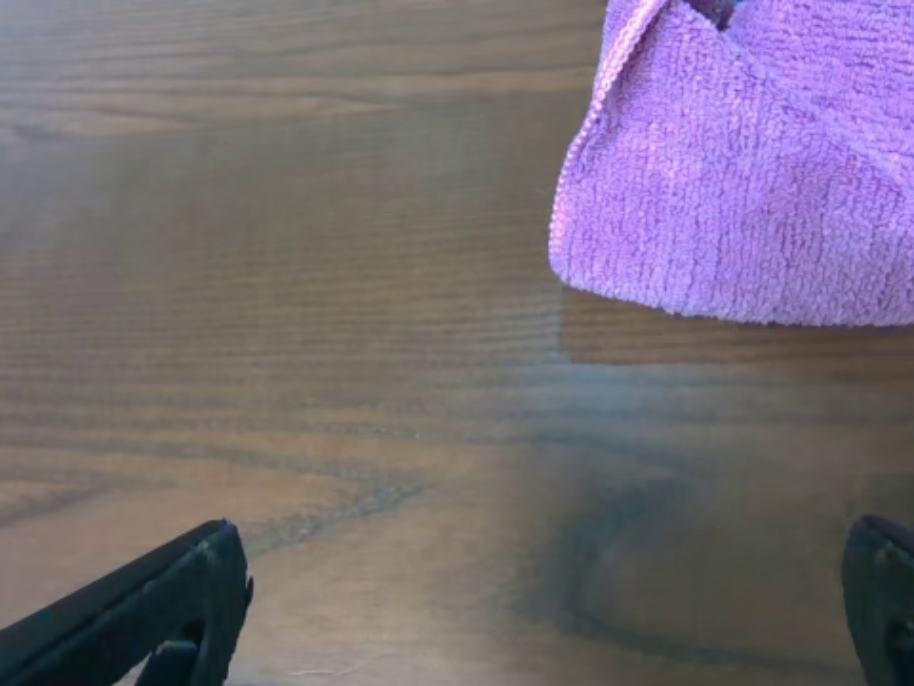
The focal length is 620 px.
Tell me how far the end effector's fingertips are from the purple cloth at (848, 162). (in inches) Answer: 5.8 inches
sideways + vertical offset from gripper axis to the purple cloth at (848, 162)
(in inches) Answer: right by 3.5 inches and up by 1.8 inches
